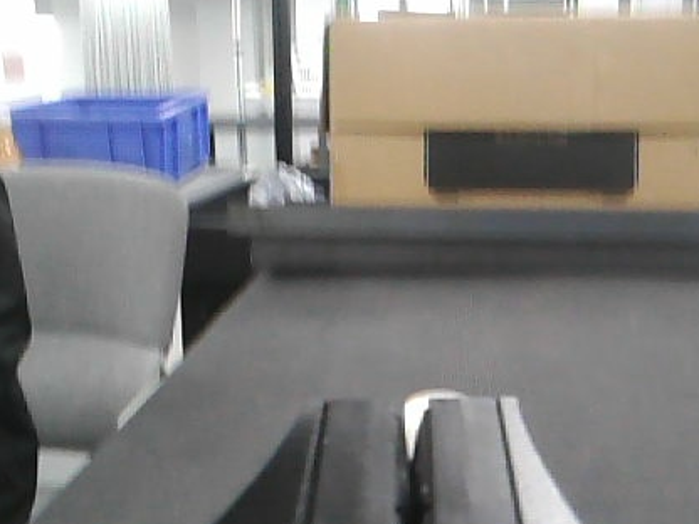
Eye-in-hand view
Along the viewing direction, how far away is pixel x=32, y=440?
Answer:
I'd say 0.746m.
i need the depth for pixel x=612, y=338
Answer:
It's roughly 0.706m from the lens.
I want the depth gap: how far behind pixel x=382, y=425 is pixel x=249, y=375?
Answer:
It's 0.568m farther away.
Could you estimate how far pixel x=333, y=469 is from the camera?
Answer:
Roughly 0.091m.
